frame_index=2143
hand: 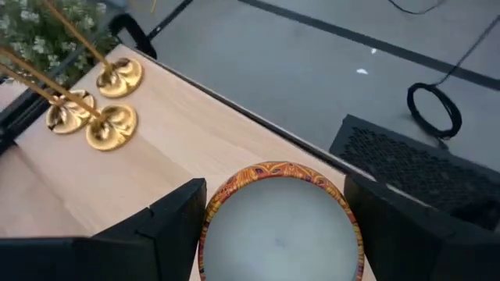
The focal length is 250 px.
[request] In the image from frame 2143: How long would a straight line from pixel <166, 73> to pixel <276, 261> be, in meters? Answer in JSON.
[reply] {"value_m": 0.316}
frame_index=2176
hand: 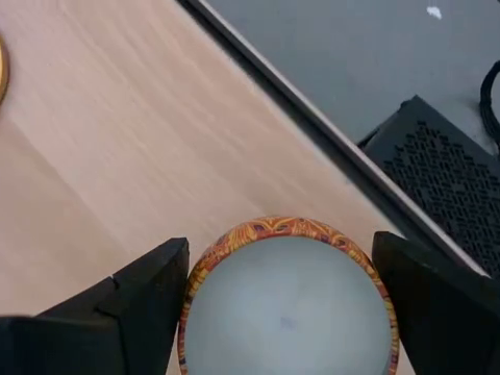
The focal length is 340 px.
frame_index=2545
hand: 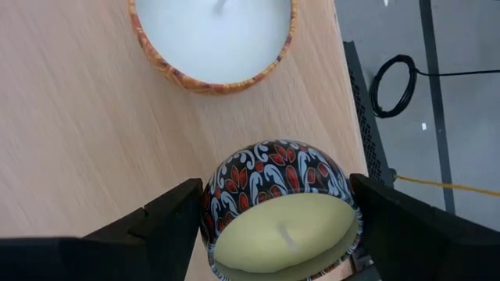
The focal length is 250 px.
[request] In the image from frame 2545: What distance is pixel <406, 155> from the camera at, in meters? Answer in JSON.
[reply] {"value_m": 1.427}
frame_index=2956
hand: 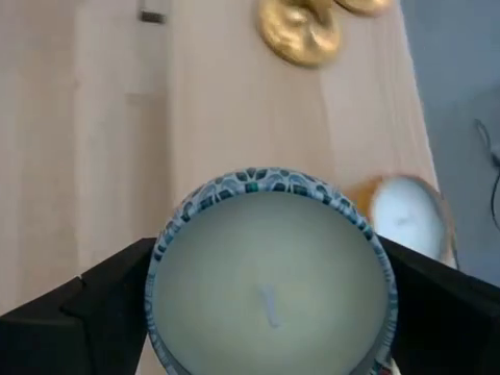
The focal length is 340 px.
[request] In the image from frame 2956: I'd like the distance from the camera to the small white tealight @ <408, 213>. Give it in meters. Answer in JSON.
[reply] {"value_m": 0.203}
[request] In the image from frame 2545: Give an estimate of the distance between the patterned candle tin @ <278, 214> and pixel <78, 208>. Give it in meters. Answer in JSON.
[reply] {"value_m": 0.102}
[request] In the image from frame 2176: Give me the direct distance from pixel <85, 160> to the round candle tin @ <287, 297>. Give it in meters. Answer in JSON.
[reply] {"value_m": 0.106}
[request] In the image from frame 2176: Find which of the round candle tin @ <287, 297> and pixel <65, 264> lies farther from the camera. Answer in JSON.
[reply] {"value": "pixel <65, 264>"}
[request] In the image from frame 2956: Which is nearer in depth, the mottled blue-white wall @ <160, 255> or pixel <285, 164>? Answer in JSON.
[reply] {"value": "mottled blue-white wall @ <160, 255>"}
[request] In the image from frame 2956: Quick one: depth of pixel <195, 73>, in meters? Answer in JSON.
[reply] {"value_m": 0.213}
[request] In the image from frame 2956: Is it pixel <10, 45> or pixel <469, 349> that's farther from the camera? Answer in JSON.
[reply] {"value": "pixel <10, 45>"}
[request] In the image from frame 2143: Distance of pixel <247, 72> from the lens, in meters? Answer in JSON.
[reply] {"value_m": 1.575}
